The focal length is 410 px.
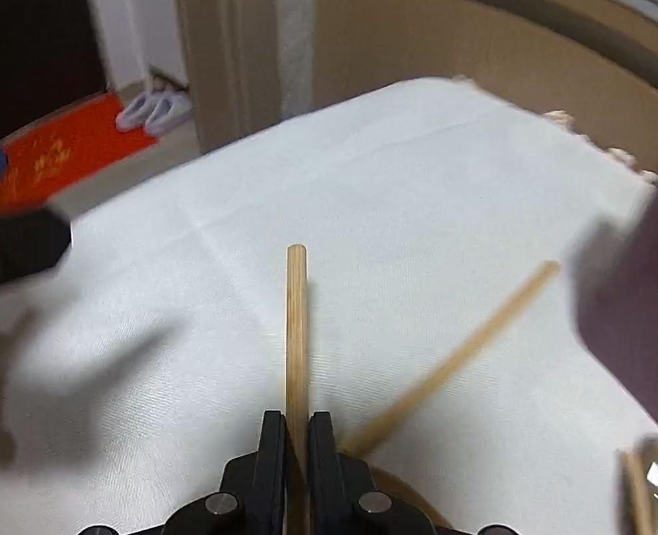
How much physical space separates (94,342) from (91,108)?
174.4 centimetres

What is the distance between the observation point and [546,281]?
0.191 m

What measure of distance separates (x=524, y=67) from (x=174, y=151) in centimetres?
111.5

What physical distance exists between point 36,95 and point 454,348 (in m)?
1.903

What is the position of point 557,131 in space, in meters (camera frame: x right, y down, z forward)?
(0.198, -0.122, 0.299)

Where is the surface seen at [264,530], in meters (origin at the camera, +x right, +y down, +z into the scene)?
(-0.012, 0.050, 0.065)

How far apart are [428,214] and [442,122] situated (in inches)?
4.69

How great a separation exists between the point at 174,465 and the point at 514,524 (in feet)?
0.417

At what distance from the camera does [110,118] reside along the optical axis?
136.8 cm

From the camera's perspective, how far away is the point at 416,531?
0.061 metres

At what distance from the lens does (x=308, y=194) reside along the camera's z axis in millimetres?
226

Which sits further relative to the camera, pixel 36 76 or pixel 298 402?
pixel 36 76

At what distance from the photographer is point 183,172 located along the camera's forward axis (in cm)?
24.2

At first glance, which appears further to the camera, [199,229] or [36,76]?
[36,76]

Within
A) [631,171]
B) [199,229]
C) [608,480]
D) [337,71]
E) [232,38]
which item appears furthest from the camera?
[337,71]

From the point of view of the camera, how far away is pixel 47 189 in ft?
3.502

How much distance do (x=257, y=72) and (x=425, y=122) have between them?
10.74 inches

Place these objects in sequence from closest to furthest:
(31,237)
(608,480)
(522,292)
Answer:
1. (31,237)
2. (608,480)
3. (522,292)

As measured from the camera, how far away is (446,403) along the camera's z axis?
0.148 m

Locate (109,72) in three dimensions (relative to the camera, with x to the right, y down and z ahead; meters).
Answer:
(-0.925, -0.888, 1.446)

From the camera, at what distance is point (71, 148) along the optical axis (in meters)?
1.232

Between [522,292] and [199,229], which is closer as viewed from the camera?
[522,292]

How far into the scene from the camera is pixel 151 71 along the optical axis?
1.474 m
